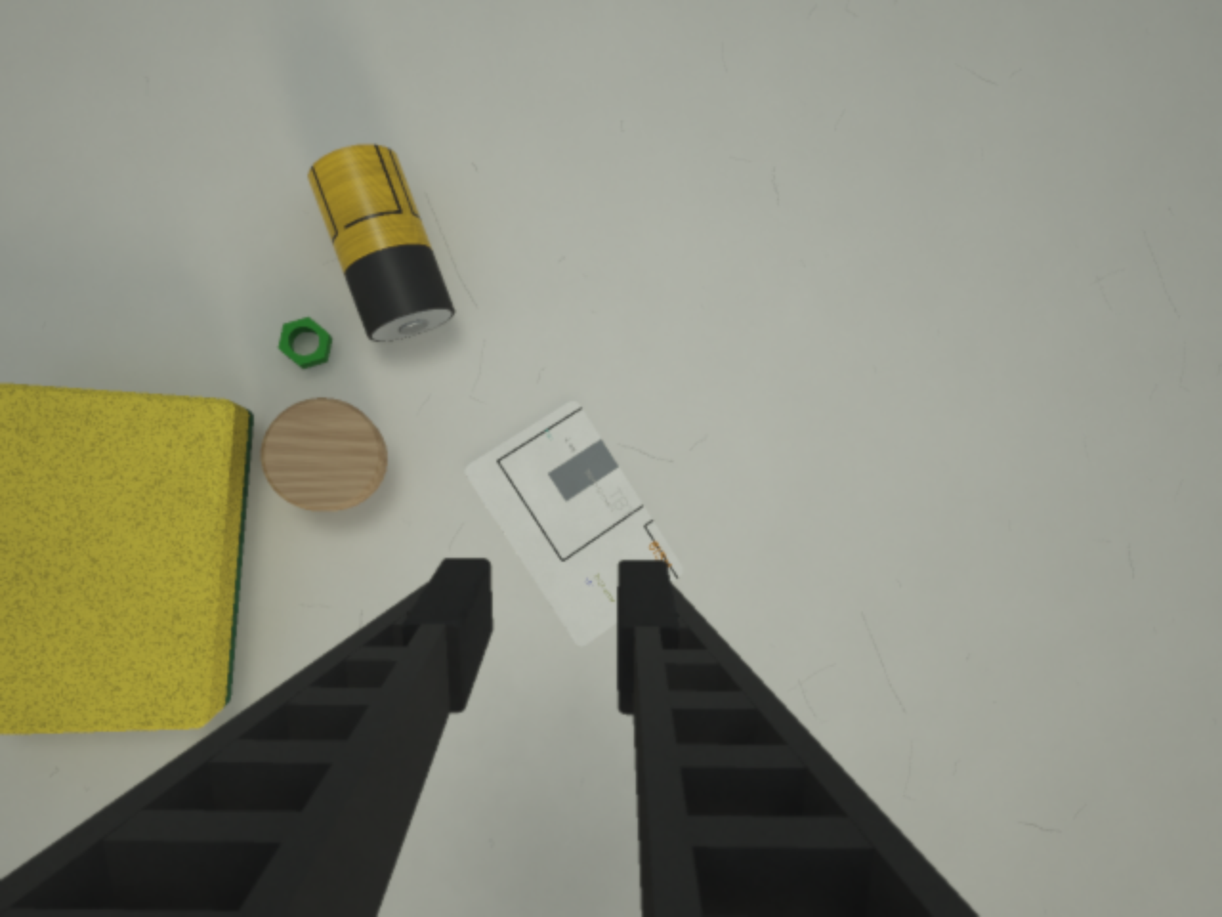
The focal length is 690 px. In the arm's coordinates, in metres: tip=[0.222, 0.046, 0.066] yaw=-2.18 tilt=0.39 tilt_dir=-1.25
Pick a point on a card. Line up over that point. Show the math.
Card: at (569, 516)
Where the gripper would land: (494, 546)
Error right in the image ≈ 0.030 m
Error up in the image ≈ 0.011 m
Image right, in the arm's axes = (cos(yaw), sin(yaw)) = (cos(-2.18), sin(-2.18)) = (-0.572, -0.820)
Image up, in the arm's axes = (-sin(yaw), cos(yaw)) = (0.820, -0.572)
Move = error right × image right + error up × image up = 0.030 × (-0.572, -0.820) + 0.011 × (0.820, -0.572) = (-0.008, -0.031) m
Goal = tip + move = (0.222, 0.046) + (-0.008, -0.031) = (0.214, 0.015) m
Length of the move = √((-0.008)² + (-0.031)²) = 0.032 m
Lined up to begin with (within 0.02 m)? 0.032 ≥ 0.02, so no
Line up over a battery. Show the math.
Battery: at (380, 241)
Where the gripper would land: (494, 546)
Error right in the image ≈ -0.042 m
Error up in the image ≈ 0.106 m
Image right, in the arm's axes = (cos(yaw), sin(yaw)) = (cos(-2.18), sin(-2.18)) = (-0.572, -0.820)
Image up, in the arm's axes = (-sin(yaw), cos(yaw)) = (0.820, -0.572)
Move = error right × image right + error up × image up = -0.042 × (-0.572, -0.820) + 0.106 × (0.820, -0.572) = (0.111, -0.026) m
Goal = tip + move = (0.222, 0.046) + (0.111, -0.026) = (0.333, 0.020) m
Length of the move = √(0.111² + (-0.026)²) = 0.114 m
Lined up to begin with (within 0.02 m)? 0.114 ≥ 0.02, so no
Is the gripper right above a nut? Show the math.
Nut: at (298, 329)
Where the gripper would land: (494, 546)
Error right in the image ≈ -0.073 m
Error up in the image ≈ 0.080 m
Image right, in the arm's axes = (cos(yaw), sin(yaw)) = (cos(-2.18), sin(-2.18)) = (-0.572, -0.820)
Image up, in the arm's axes = (-sin(yaw), cos(yaw)) = (0.820, -0.572)
Move = error right × image right + error up × image up = -0.073 × (-0.572, -0.820) + 0.080 × (0.820, -0.572) = (0.107, 0.014) m
Goal = tip + move = (0.222, 0.046) + (0.107, 0.014) = (0.329, 0.060) m
Length of the move = √(0.107² + 0.014²) = 0.108 m
Lined up (within 0.02 m)? 0.108 ≥ 0.02, so no
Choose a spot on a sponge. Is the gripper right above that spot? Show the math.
Sponge: at (119, 558)
Where the gripper would land: (494, 546)
Error right in the image ≈ -0.119 m
Error up in the image ≈ -0.001 m
Image right, in the arm's axes = (cos(yaw), sin(yaw)) = (cos(-2.18), sin(-2.18)) = (-0.572, -0.820)
Image up, in the arm's axes = (-sin(yaw), cos(yaw)) = (0.820, -0.572)
Move = error right × image right + error up × image up = -0.119 × (-0.572, -0.820) + (-0.001) × (0.820, -0.572) = (0.067, 0.098) m
Goal = tip + move = (0.222, 0.046) + (0.067, 0.098) = (0.289, 0.144) m
Length of the move = √(0.067² + 0.098²) = 0.119 m
Lined up (within 0.02 m)? 0.119 ≥ 0.02, so no
